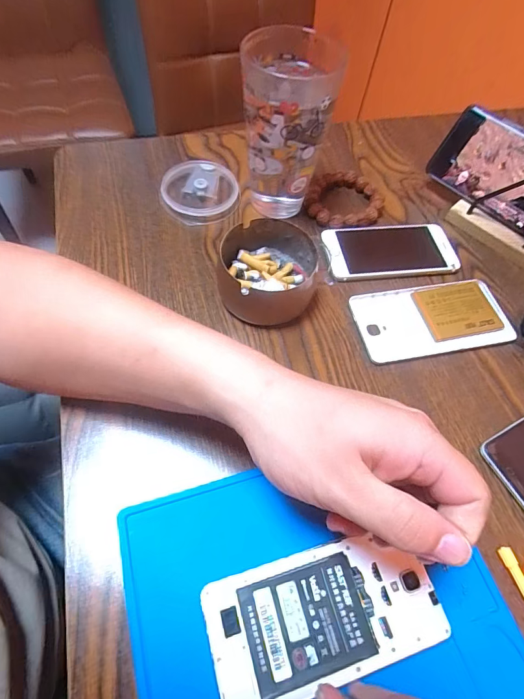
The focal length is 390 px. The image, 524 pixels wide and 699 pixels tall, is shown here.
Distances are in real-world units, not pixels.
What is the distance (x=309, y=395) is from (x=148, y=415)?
0.508 feet

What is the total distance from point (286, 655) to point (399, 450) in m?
0.151

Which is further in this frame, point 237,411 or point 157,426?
point 157,426

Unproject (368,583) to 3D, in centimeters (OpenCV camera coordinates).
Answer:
(6.7, 14.8, 24.6)

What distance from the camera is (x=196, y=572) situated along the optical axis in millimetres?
248

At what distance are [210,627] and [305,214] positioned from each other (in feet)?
1.223

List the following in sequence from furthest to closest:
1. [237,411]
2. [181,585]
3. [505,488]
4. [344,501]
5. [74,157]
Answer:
[74,157], [505,488], [181,585], [237,411], [344,501]

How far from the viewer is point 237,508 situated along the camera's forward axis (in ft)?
0.879

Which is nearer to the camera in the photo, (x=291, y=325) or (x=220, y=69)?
(x=291, y=325)

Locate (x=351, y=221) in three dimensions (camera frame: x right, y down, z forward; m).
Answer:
(0.094, -0.135, 0.409)

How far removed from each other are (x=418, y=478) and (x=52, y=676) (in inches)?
15.50

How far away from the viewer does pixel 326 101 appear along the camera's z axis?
31.0 centimetres

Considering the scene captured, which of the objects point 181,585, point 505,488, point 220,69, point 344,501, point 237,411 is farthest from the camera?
point 220,69

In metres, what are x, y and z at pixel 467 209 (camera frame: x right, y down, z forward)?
(0.225, -0.154, 0.425)

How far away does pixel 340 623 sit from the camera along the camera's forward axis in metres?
0.238

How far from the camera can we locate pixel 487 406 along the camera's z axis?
12.86 inches

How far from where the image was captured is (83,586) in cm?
24.2

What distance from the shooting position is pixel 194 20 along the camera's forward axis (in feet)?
3.063

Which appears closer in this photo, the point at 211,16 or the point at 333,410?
the point at 333,410

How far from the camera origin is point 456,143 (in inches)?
16.68

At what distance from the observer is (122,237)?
15.29 inches

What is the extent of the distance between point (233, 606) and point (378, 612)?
0.293 feet

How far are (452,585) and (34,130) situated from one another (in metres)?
1.320
